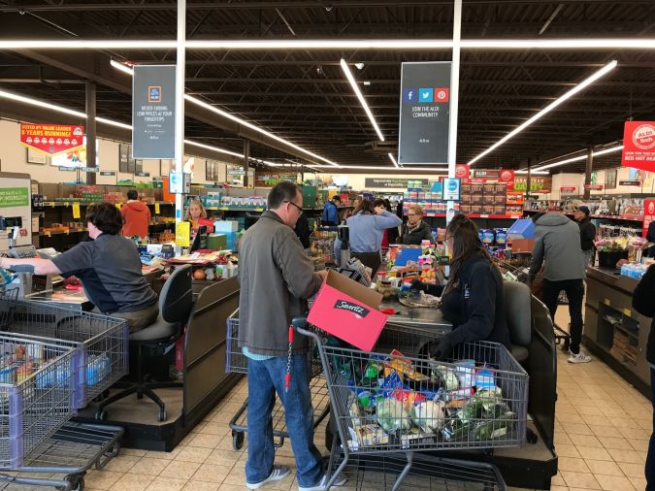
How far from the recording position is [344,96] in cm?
1725

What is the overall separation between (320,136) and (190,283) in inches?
918

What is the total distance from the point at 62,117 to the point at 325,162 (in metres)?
24.5

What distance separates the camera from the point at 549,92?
16.0m

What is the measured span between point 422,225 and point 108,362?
558 centimetres

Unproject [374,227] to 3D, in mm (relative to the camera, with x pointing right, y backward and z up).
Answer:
(661, -7523, 255)

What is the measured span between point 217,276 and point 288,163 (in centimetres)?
3788

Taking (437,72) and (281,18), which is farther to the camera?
(281,18)

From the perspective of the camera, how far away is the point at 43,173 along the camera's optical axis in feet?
68.0

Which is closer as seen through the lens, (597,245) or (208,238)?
(208,238)

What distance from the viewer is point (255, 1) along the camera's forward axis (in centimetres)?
924

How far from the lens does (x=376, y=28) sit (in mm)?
10617

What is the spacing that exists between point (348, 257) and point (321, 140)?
2354 centimetres

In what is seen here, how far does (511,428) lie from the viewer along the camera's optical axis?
267 centimetres

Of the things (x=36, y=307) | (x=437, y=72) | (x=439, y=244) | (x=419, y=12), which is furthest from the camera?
(x=419, y=12)

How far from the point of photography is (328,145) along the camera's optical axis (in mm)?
30422

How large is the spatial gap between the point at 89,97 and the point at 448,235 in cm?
1245

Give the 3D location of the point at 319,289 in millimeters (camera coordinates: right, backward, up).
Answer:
(-41, -2809, -234)

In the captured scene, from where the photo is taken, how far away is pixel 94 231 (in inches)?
154

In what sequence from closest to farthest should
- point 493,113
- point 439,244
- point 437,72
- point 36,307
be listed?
1. point 36,307
2. point 437,72
3. point 439,244
4. point 493,113

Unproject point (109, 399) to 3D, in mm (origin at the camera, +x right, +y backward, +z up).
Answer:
(-1580, -3836, -1113)

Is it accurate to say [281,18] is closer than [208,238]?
No

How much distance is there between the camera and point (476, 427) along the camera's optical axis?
2635 mm
